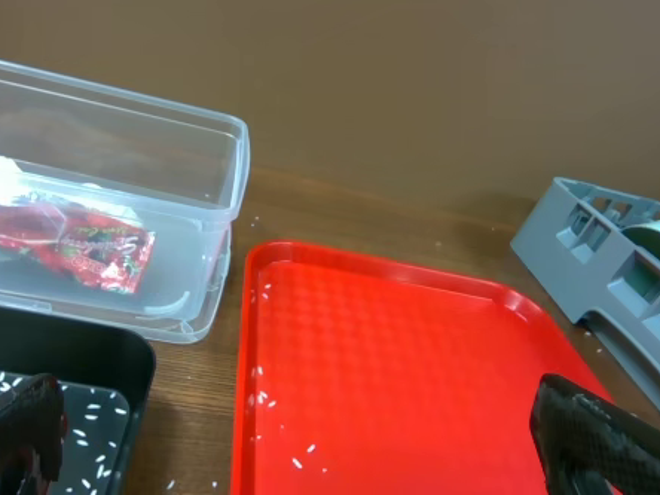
Is the red wrapper at (95, 248) sitting left or right of the fingertips?
=> Easy: left.
Depth to the red wrapper at (95, 248), please.
=> Its depth is about 11.7 inches.
